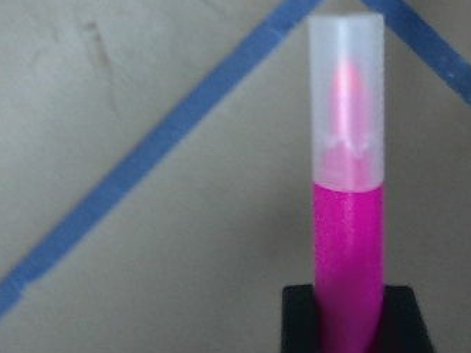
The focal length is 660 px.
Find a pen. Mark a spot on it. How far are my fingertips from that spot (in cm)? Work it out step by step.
Where the fingertips would meet: pixel (347, 326), depth ≈ 16.0 cm
Pen: pixel (346, 41), depth ≈ 13.7 cm
Forward = object depth − fingertip depth = 13.7 − 16.0 = -2.3 cm
Right of the fingertips ≈ -0.2 cm
Down from the fingertips ≈ -6.8 cm
Distance = √(forward² + right² + down²) = √((-2.3)² + (-0.2)² + (-6.8)²) = 7.2 cm
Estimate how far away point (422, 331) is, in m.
0.134
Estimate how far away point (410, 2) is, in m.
0.218
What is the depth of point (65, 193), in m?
0.227
